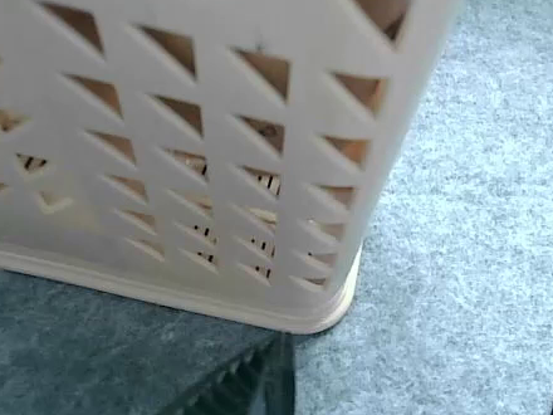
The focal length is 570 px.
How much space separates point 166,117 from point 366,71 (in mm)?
42

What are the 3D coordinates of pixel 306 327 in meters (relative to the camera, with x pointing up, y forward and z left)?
(-0.039, 0.184, -0.010)

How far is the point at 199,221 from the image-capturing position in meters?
0.147

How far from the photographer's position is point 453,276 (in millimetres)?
198

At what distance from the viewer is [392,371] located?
0.179 meters

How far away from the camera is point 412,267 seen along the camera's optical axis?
0.653 ft

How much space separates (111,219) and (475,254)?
4.98 inches

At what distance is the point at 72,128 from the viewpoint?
0.411 ft

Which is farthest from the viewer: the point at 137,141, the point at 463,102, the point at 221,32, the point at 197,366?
the point at 463,102

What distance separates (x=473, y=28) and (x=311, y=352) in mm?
174

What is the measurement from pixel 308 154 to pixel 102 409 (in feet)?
0.344

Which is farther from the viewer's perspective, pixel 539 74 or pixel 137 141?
pixel 539 74

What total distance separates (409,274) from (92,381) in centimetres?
10.8

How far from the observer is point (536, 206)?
0.705 ft

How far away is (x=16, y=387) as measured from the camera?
0.561ft

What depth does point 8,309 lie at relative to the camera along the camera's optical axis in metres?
0.183

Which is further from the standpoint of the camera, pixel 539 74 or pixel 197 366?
pixel 539 74

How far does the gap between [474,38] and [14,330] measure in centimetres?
22.0

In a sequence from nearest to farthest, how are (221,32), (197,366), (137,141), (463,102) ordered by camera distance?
(221,32) → (137,141) → (197,366) → (463,102)

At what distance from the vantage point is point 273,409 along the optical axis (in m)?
0.113

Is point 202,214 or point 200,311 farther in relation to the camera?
point 200,311

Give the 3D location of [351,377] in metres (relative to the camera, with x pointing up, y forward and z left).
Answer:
(-0.055, 0.178, -0.024)

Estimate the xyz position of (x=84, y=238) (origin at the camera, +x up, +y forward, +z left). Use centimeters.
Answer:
(-0.9, 17.0, 5.4)
